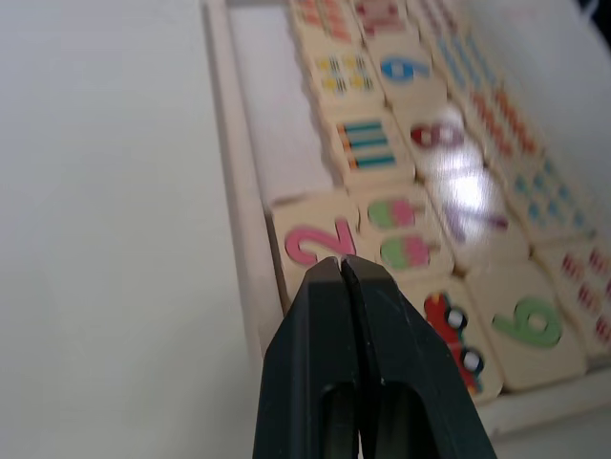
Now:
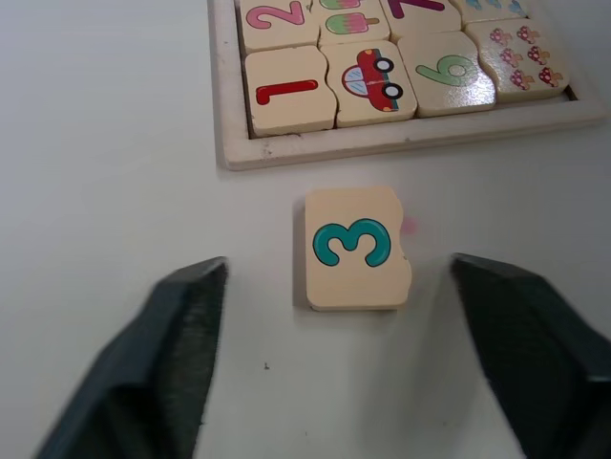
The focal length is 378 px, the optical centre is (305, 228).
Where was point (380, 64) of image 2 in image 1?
[452, 317]
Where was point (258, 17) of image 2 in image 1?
[299, 245]
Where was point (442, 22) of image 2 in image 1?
[508, 246]
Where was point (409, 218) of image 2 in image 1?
out of view
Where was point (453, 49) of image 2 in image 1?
[528, 288]
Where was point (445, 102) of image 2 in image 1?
[533, 374]
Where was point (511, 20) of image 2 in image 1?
[579, 240]
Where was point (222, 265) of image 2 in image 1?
out of view
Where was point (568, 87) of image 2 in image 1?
out of view
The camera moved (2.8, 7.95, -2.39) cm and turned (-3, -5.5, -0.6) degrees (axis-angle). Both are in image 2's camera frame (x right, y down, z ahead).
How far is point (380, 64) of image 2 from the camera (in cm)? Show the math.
Match in image 1: (452, 317)
Lens distortion: small
With the camera's turn undone = (452, 317) rotated by (3, 5.5, 0.6) degrees = (493, 301)
Parallax in y = 301 − 64 = 237 px
Pixels from centre = 301 − 228 = 73 px
Depth = (focal length × move down − pixels from centre × move ahead) / parallax = (378 × 7.95 − 73 × (-2.39)) / 237 = (3005.1 − (-174.47)) / 237 = 3179.57 / 237 = 13.4 cm
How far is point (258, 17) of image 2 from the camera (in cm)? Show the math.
Match in image 1: (299, 245)
Lens distortion: small
With the camera's turn undone = (299, 245) rotated by (3, 5.5, 0.6) degrees = (335, 225)
Parallax in y = 225 − 17 = 208 px
Pixels from centre = 225 − 228 = -3 px
Depth = (focal length × move down − pixels from centre × move ahead) / parallax = (378 × 7.95 − (-3) × (-2.39)) / 208 = (3005.1 − 7.17) / 208 = 2997.93 / 208 = 14.4 cm
